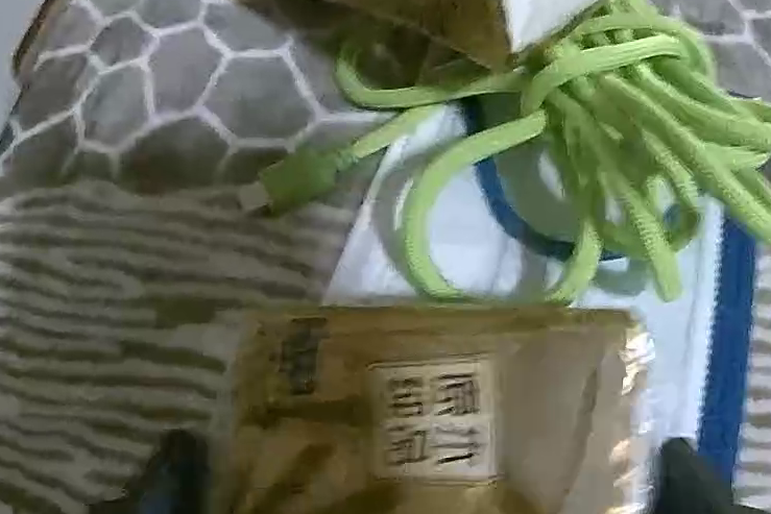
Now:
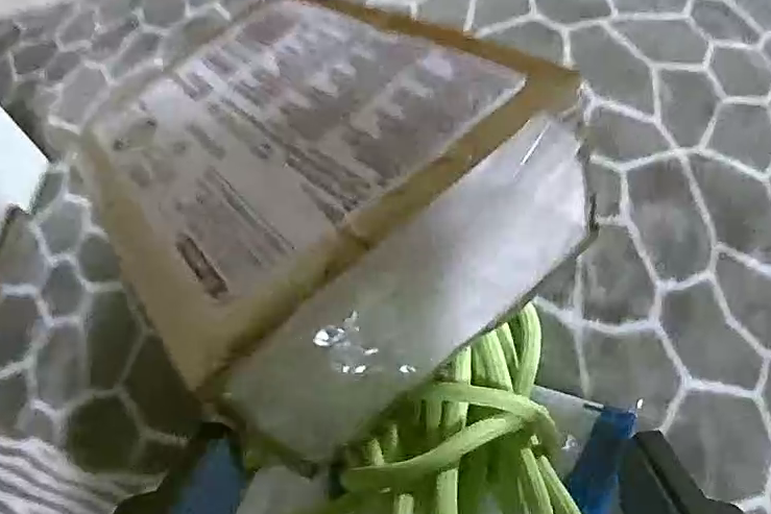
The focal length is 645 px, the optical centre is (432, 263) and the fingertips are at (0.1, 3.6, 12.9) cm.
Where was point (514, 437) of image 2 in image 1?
[683, 60]
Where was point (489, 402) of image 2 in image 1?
[655, 28]
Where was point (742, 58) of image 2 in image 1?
out of view
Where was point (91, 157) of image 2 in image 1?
out of view
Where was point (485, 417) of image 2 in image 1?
[657, 34]
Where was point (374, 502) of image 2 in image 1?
[563, 97]
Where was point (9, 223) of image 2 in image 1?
out of view
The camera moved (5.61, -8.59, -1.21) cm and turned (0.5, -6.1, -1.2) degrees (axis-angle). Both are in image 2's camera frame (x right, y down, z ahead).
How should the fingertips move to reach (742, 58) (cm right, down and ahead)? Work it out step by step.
In image 1: out of view, so can't triangulate
Depth by eye ≈ 22.1 cm
Right of the camera ≈ 12.1 cm
Down from the camera ≈ -8.0 cm
From the fingertips = (right, down, depth) - fingertips = (12.1, -8.0, 22.1) - (0.1, 3.6, 12.9) = (12.0, -11.6, 9.2) cm
Between the fingers? no
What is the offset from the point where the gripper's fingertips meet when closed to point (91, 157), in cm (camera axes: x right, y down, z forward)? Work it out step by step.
In image 1: out of view, so can't triangulate
Depth by eye ≈ 17.3 cm
Right of the camera ≈ -10.3 cm
Down from the camera ≈ -3.2 cm
From the fingertips = (right, down, depth) - fingertips = (-10.3, -3.2, 17.3) - (0.1, 3.6, 12.9) = (-10.4, -6.8, 4.4) cm
Between the fingers? no
